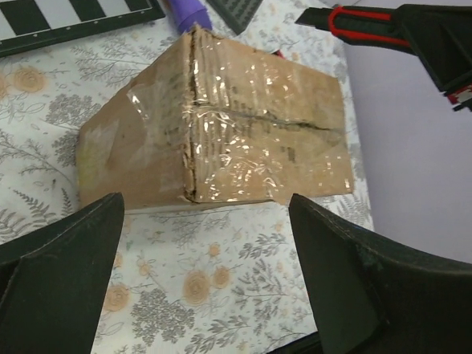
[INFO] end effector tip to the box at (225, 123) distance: 6 cm.
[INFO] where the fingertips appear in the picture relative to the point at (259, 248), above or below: Above.
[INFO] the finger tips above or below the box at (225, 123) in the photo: Below.
